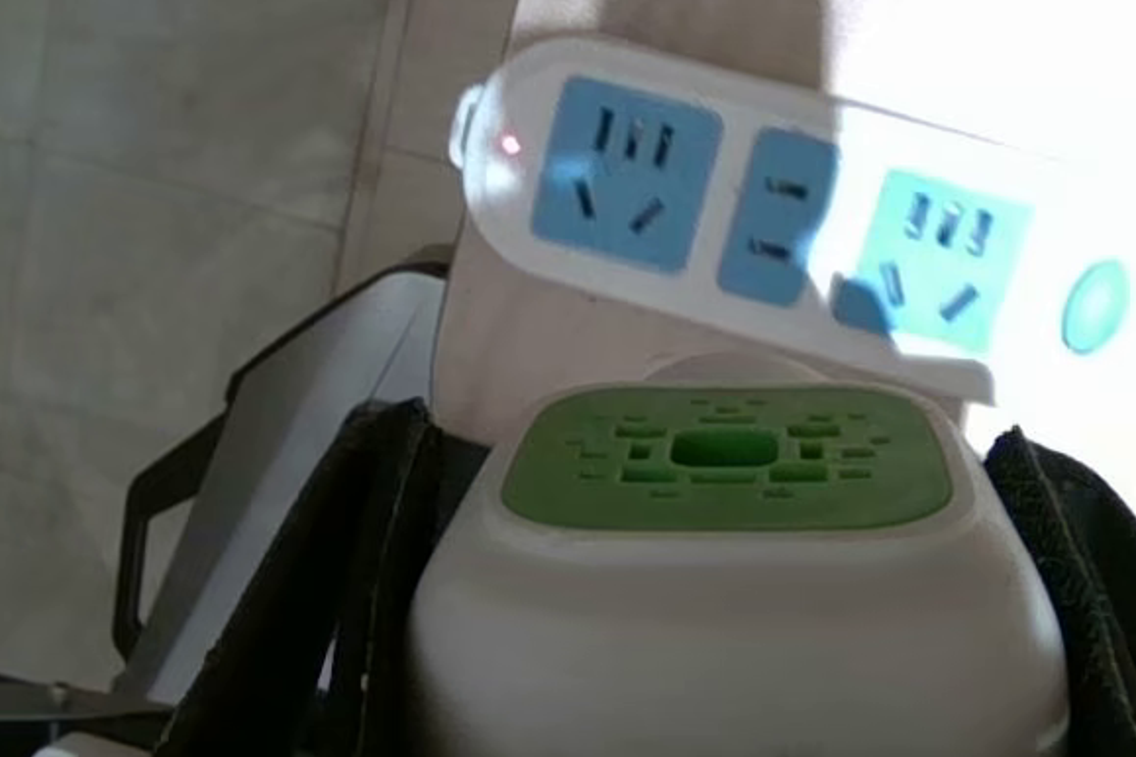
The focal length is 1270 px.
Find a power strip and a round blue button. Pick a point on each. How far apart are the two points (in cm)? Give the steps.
Power strip: at (705, 195), depth ≈ 27.3 cm
Round blue button: at (1097, 297), depth ≈ 26.9 cm
Gap across the image ≈ 8.7 cm
Depth gap = 27.3 - 26.9 = 0.4 cm
Straight-line distance = sqrt(gap across the image^2 + depth gap^2) = sqrt(8.7^2 + 0.4^2) = 8.7 cm
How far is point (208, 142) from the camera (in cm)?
119.1
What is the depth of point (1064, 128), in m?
0.29
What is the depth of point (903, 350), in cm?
27.7
